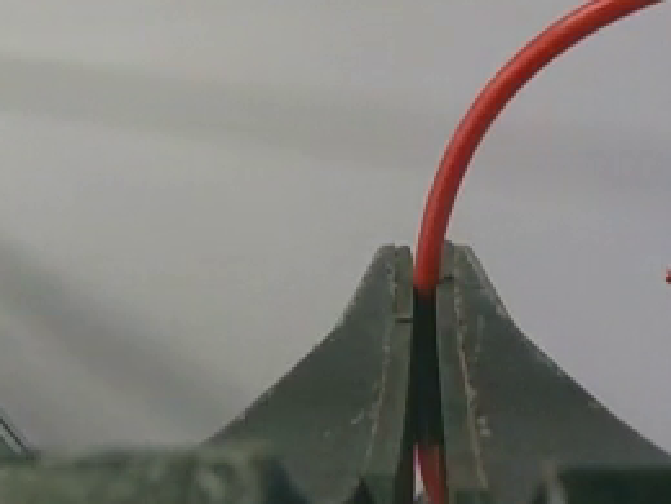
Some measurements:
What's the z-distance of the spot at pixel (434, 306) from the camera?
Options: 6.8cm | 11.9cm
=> 11.9cm
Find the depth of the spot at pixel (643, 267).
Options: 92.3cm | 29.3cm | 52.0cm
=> 92.3cm
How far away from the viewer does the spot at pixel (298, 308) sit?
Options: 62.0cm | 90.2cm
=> 90.2cm
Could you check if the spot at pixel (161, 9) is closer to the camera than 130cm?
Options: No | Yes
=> Yes
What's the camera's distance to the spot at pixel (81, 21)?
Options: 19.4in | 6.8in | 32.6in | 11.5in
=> 32.6in
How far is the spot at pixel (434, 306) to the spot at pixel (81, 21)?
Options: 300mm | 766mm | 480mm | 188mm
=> 766mm
